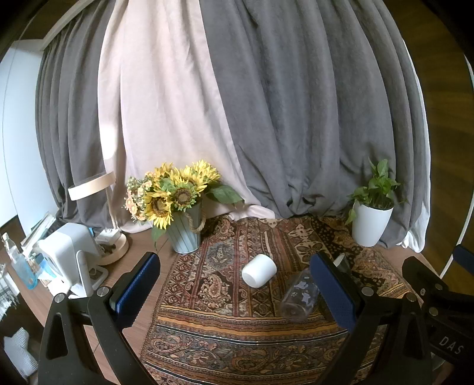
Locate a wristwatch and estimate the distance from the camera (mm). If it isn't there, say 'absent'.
absent
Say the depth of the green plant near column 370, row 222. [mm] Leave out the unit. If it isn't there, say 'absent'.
433
